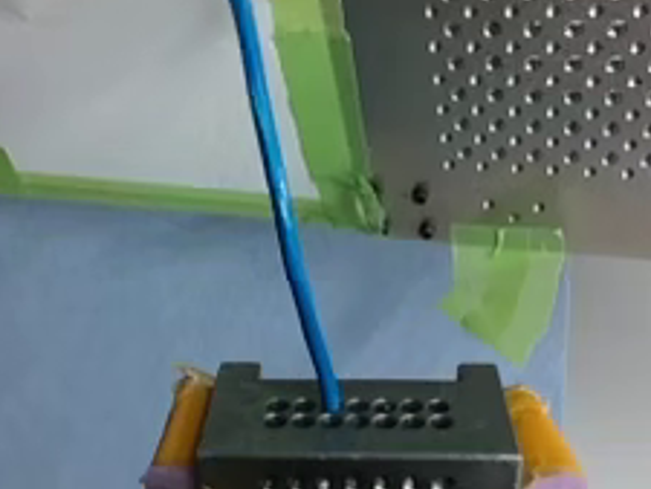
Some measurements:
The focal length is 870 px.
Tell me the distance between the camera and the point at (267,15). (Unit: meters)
0.478 m.
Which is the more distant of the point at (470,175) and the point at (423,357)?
The point at (423,357).
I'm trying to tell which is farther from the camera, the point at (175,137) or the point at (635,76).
The point at (175,137).
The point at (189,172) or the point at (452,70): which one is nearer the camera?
The point at (452,70).
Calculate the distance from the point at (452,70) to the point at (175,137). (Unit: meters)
0.200 m.
